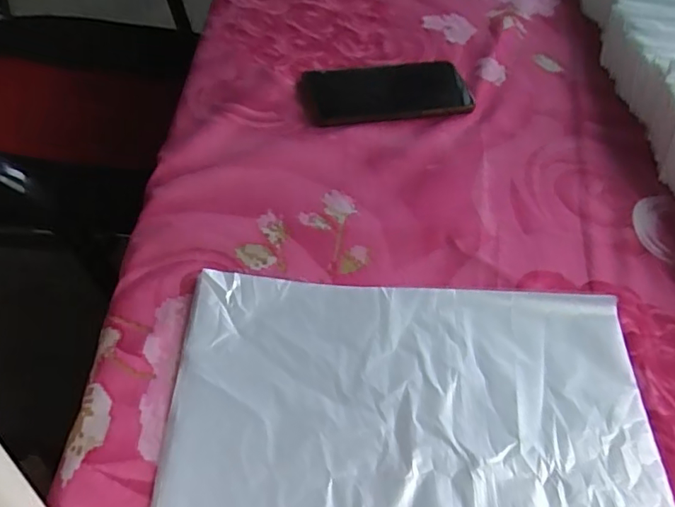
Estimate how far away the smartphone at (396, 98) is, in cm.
54.0
